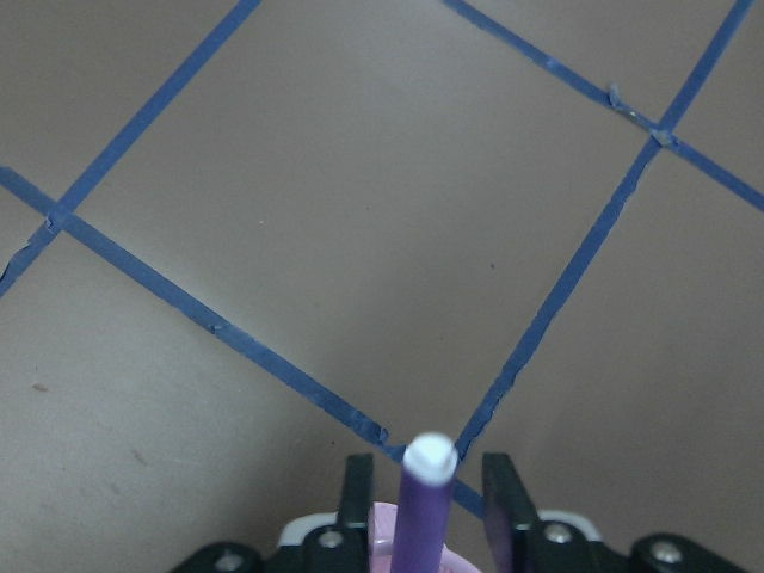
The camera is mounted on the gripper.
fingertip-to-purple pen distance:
0.6 cm.
